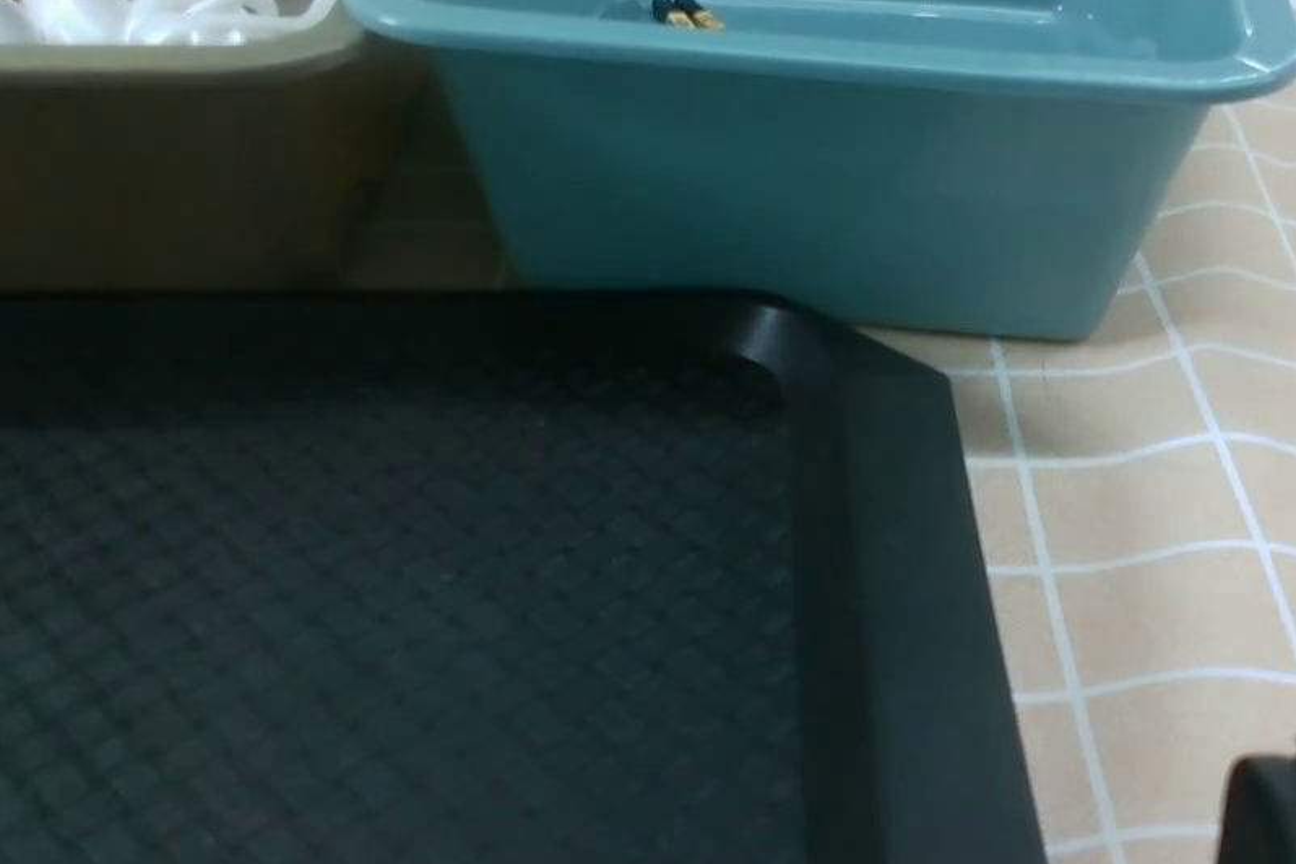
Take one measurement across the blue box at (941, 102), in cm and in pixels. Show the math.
True span ≈ 18.7 cm
Edges: (452, 102), (1215, 102)
Span in the image = 1215 - 452 = 763 px
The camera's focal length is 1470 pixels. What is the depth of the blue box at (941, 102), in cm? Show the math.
Depth = focal length * true span / span in the image = 1470 * 18.7 / 763 = 36.0 cm
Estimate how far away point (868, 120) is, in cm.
36.1
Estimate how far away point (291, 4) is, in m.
0.588
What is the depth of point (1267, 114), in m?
0.542
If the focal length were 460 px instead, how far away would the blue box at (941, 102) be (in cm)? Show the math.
Depth = focal length * true span / span in the image = 460 * 18.7 / 763 = 11.3 cm
